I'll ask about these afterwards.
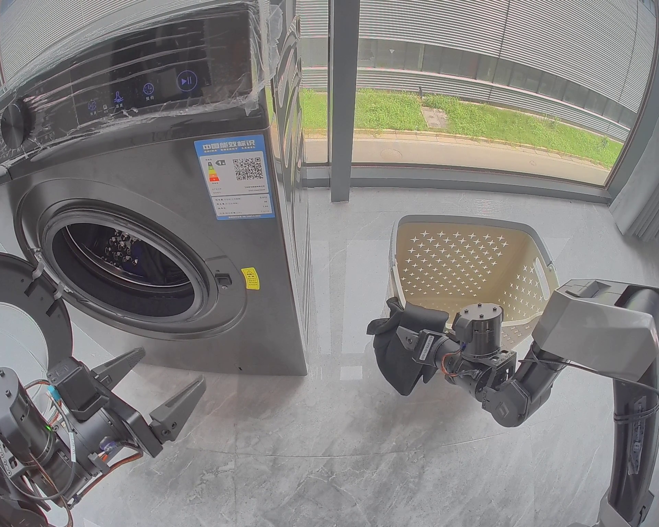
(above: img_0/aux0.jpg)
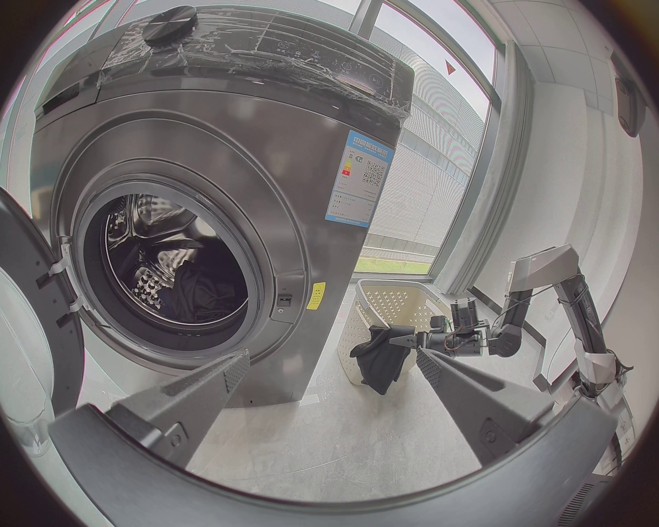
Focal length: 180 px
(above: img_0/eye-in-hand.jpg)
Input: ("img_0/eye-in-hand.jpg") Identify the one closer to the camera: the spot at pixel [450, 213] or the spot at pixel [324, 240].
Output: The spot at pixel [324, 240]
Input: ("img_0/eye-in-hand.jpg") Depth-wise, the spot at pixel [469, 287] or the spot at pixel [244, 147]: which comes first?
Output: The spot at pixel [244, 147]
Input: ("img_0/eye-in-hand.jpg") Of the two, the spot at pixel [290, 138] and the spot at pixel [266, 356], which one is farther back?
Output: The spot at pixel [266, 356]
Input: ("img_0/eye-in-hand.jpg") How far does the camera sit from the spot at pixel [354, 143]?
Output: 17.8 cm
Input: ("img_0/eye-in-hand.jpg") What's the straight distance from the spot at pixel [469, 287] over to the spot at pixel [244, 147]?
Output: 239.2 cm
